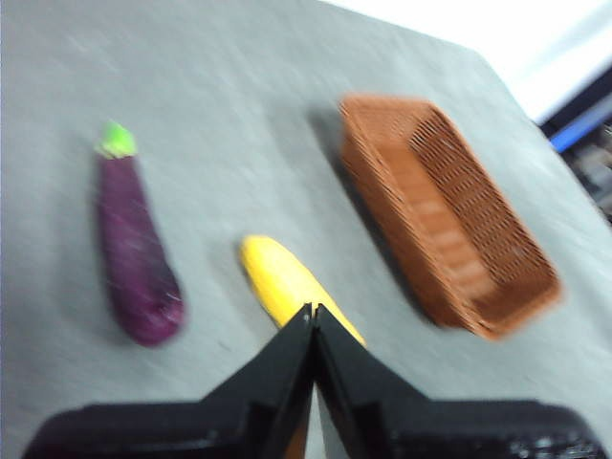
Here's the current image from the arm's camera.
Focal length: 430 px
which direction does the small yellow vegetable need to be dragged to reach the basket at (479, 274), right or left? Right.
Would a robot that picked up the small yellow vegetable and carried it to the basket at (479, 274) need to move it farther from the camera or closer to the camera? Farther.
